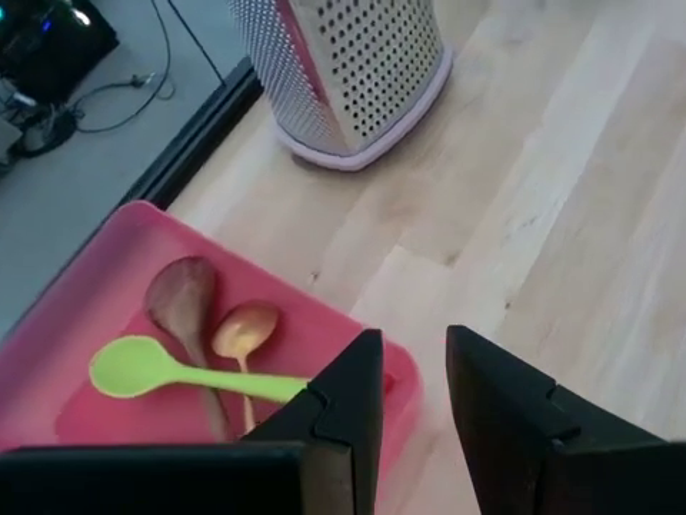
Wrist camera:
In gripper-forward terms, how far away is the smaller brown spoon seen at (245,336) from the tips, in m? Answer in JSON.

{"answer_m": 0.190}

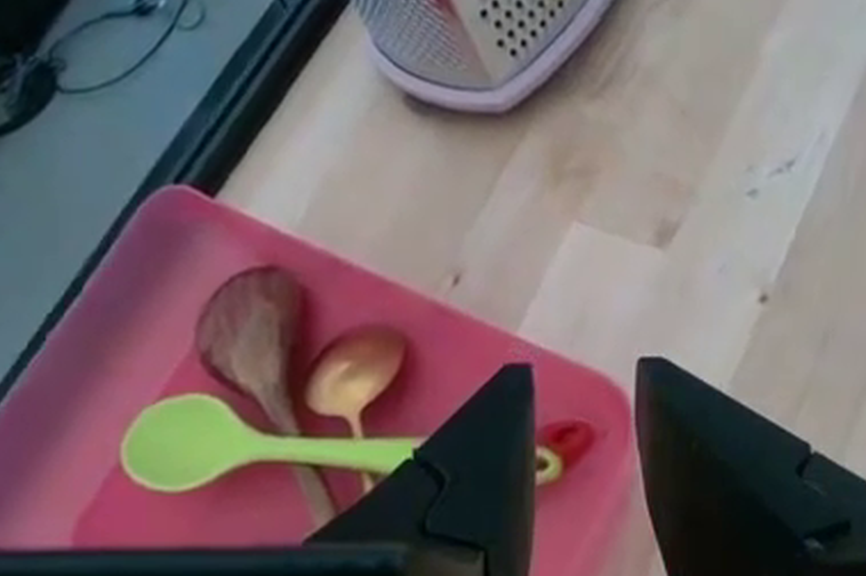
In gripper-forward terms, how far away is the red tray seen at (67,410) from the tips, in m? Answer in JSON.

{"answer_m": 0.226}

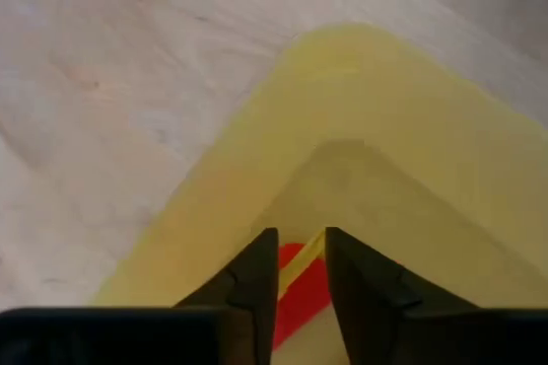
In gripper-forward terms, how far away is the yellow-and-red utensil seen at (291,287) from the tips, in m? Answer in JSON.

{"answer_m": 0.012}

